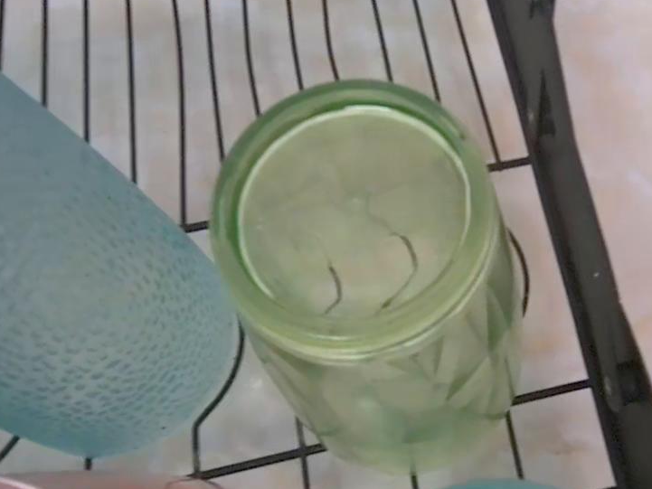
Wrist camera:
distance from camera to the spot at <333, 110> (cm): 15.0
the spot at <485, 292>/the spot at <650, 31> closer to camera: spot at <485, 292>
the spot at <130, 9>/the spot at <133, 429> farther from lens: spot at <130, 9>
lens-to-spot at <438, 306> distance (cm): 12.4
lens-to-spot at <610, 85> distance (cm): 27.5
